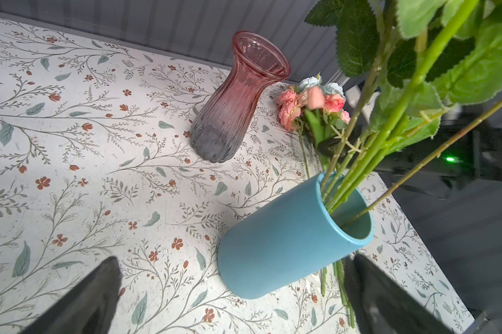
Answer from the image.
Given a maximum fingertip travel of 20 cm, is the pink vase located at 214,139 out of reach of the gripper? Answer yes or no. Yes
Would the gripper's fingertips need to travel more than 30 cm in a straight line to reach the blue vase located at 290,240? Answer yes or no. No
